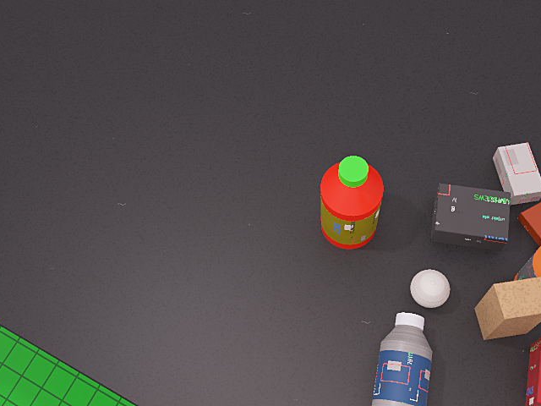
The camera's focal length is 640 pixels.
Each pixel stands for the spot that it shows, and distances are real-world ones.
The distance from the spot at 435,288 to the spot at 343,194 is 5.8 inches.
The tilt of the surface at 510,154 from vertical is 90 deg.
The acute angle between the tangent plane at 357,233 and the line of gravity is 0 deg.
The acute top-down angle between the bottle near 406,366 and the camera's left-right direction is 78 deg.
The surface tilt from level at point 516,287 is 0 deg.
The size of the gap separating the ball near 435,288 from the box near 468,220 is 1.8 inches.
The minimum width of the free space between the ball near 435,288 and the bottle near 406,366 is 0.7 inches.
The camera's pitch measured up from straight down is 25 deg.
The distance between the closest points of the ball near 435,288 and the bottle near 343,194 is 2.8 inches.
